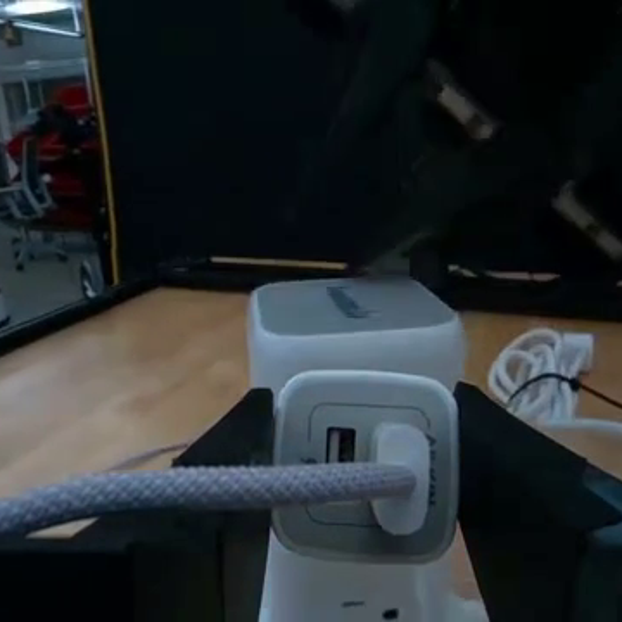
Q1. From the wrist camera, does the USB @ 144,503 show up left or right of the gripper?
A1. Pretty sure it's left.

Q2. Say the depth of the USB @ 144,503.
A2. Approximately 2.5 in.

